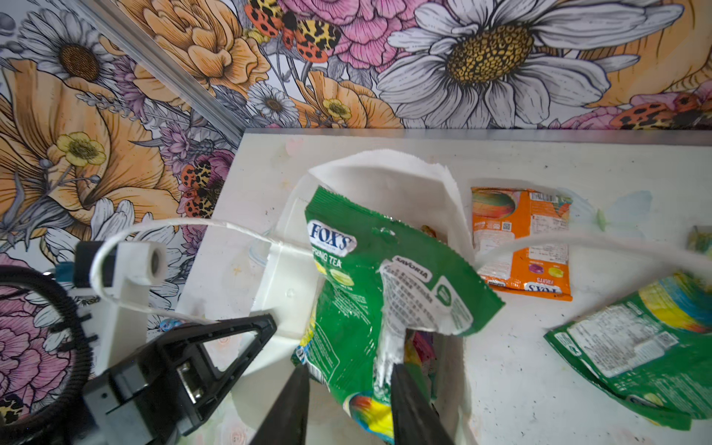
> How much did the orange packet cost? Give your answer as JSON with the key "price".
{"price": "can't tell from the photo"}
> From the wrist camera view, how far is the green packet at (347, 308) from the fingertips in mm? Format: JSON
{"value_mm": 97}
> Ignoring left-right and up-down, how far ahead of the fingers along the gripper's pointing direction is the orange packet at (520, 238) in mm? Format: JSON
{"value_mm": 243}
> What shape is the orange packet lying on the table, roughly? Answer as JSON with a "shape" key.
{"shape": "rectangular"}
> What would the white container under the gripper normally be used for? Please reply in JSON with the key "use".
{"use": "holding and carrying items"}
> How far must the arm move sideways so the gripper is aligned with the orange packet at (520, 238) in mm? Format: JSON Positive means right.
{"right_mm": 242}
